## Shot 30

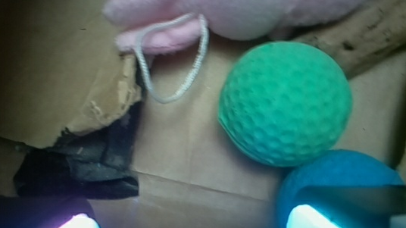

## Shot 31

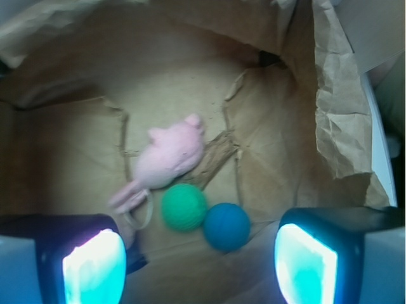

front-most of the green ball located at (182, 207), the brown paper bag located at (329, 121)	the brown paper bag
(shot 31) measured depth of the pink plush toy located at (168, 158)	16.3 centimeters
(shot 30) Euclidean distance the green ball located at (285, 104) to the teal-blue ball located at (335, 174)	2.9 centimeters
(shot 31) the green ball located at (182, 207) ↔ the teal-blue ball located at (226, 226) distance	3.8 centimeters
